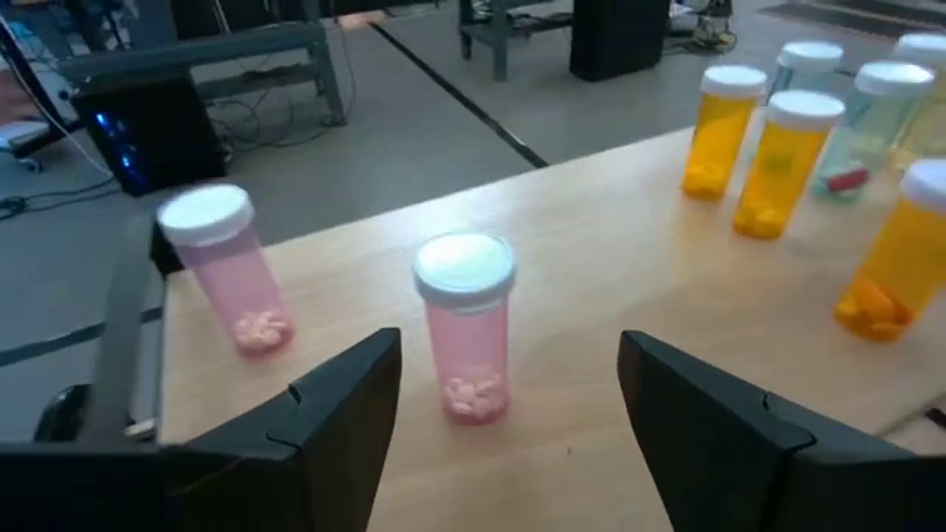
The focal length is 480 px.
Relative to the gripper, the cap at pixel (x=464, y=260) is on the left.
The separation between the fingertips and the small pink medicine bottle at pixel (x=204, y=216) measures 103 millimetres.
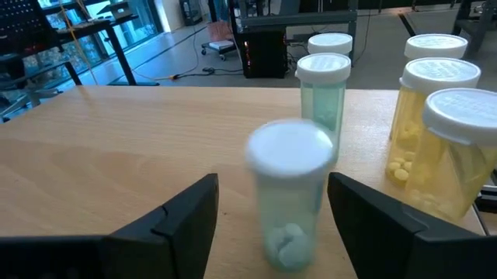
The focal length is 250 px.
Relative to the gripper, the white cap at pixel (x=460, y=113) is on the right.
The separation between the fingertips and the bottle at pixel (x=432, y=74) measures 76 millimetres.
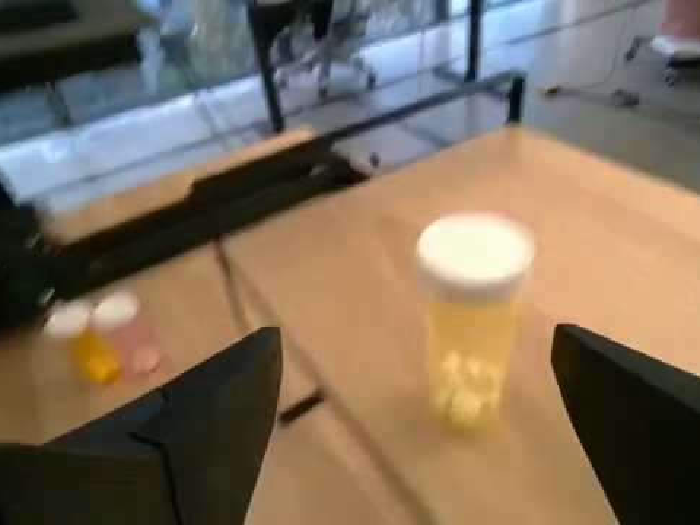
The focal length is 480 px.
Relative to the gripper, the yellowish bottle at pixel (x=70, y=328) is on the left.
